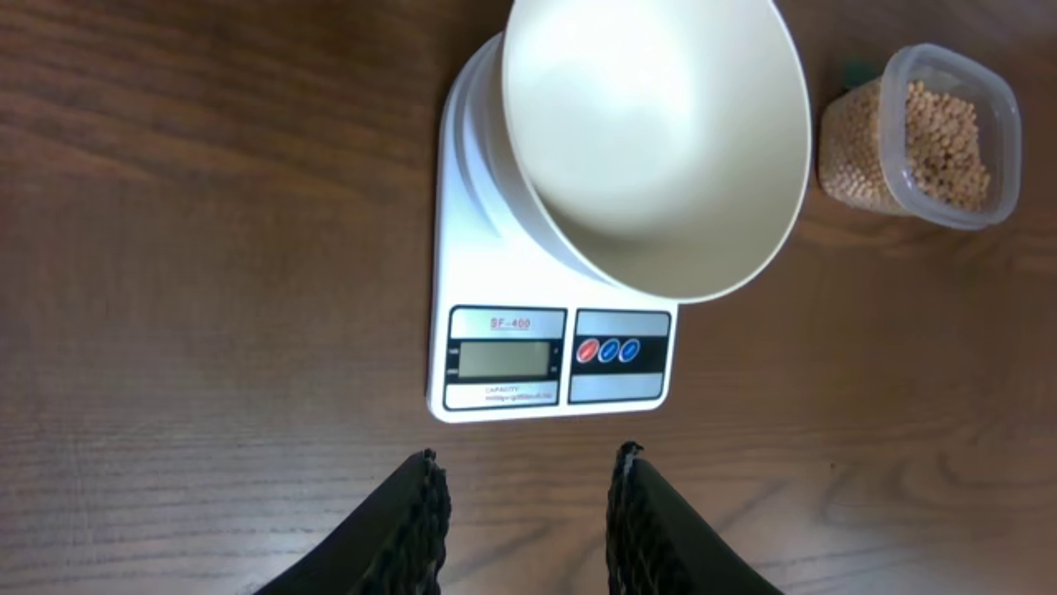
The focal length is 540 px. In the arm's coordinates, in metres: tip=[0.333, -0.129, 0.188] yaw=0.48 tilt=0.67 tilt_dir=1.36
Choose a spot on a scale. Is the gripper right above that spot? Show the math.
Scale: at (554, 354)
Where the gripper would land: (353, 379)
Offset right in the image ≈ 0.104 m
Offset up in the image ≈ 0.012 m
Image right, in the arm's axes = (cos(yaw), sin(yaw)) = (cos(0.48), sin(0.48)) = (0.887, 0.462)
Image up, in the arm's axes = (-sin(yaw), cos(yaw)) = (-0.462, 0.887)
Move = offset right × image right + offset up × image up = 0.104 × (0.887, 0.462) + 0.012 × (-0.462, 0.887) = (0.087, 0.059) m
Goal = tip + move = (0.333, -0.129) + (0.087, 0.059) = (0.420, -0.070) m
Distance to move = √(0.087² + 0.059²) = 0.105 m
Lined up (within 0.02 m)? 0.105 ≥ 0.02, so no
